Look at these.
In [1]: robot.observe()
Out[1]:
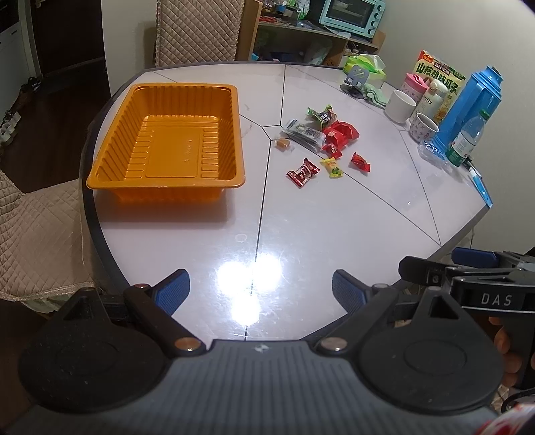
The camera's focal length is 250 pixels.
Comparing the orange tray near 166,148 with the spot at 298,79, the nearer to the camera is the orange tray near 166,148.
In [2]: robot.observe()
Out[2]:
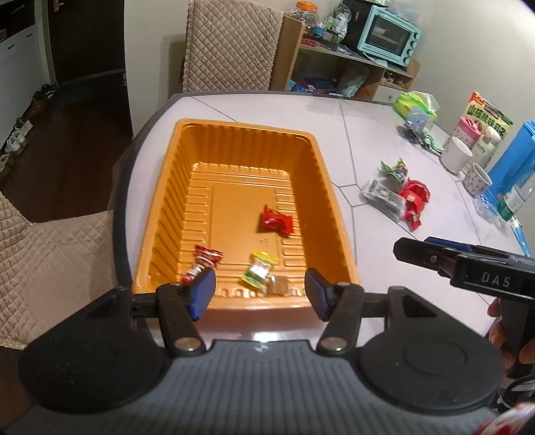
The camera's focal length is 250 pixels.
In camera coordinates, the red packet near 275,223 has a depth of 32.4 cm.
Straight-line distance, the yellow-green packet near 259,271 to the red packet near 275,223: 7.2 cm.
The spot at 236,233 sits 32.2 cm from the camera.
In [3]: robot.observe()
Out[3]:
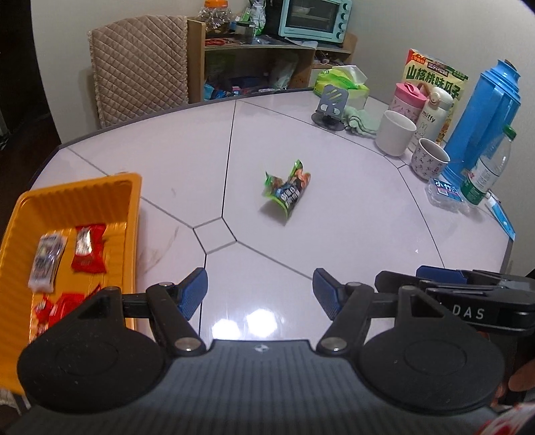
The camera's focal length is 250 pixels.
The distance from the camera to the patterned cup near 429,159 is 43.6 cm.
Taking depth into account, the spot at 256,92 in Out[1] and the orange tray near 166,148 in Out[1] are 30.4 cm apart.
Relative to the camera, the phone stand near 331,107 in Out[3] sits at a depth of 52.8 cm.
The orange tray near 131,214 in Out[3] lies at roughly 25.4 cm from the camera.
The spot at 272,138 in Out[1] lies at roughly 48.9 cm from the camera.
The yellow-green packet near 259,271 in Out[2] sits 28.0 cm from the camera.
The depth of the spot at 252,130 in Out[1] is 49.3 cm.
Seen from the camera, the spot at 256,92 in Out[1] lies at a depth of 59.0 cm.
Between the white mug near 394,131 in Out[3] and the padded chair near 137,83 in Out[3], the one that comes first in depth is the white mug.
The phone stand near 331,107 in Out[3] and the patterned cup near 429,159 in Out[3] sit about 25.6 cm from each other.
